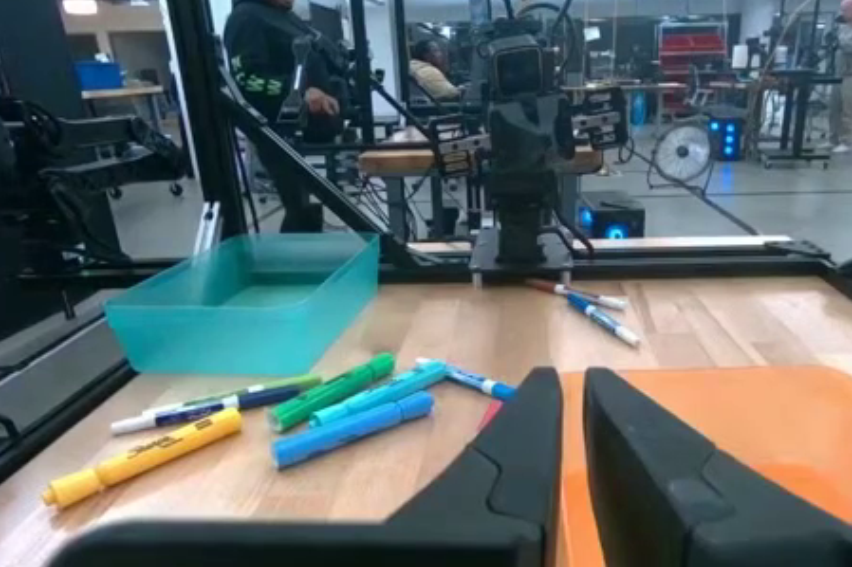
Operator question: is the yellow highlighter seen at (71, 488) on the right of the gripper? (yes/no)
No
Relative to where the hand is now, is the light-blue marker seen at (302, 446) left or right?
Left
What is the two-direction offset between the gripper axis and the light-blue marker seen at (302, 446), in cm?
Left 14.6 cm and down 17.3 cm
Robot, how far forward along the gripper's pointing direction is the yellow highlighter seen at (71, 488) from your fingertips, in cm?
About 21.3 cm
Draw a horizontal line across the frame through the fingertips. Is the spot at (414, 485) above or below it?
Below
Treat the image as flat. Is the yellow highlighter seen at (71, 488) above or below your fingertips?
Below
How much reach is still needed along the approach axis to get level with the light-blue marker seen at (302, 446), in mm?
About 249 mm
